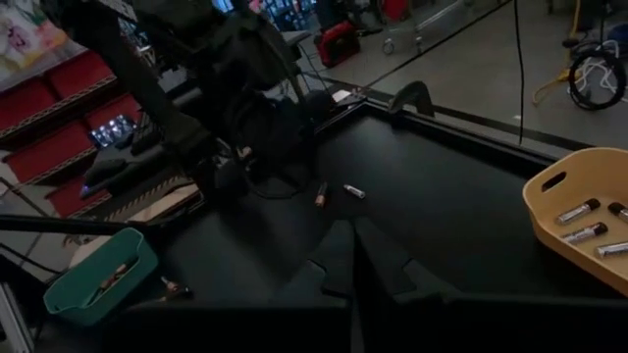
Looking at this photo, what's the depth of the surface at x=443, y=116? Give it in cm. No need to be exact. 210 cm
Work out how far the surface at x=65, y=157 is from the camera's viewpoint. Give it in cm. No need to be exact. 224 cm
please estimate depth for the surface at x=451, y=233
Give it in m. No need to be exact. 0.37 m
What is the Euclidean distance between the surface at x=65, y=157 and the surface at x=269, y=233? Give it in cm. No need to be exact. 246 cm
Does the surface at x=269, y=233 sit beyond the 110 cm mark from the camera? no
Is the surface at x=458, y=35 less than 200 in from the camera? yes
